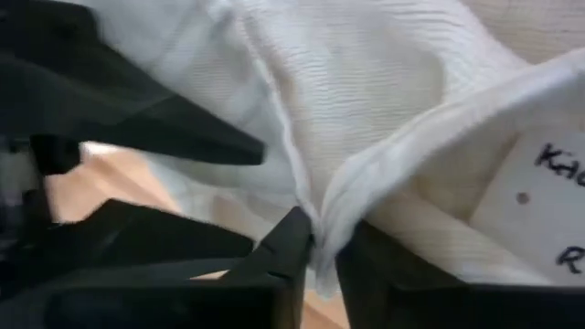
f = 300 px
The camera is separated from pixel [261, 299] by 1.4 inches.
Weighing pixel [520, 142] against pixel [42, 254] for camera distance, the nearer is pixel [520, 142].
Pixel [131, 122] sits 3.1 inches from the camera.
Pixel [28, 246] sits 4.1 inches from the camera.
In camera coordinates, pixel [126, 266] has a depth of 3.8 inches.
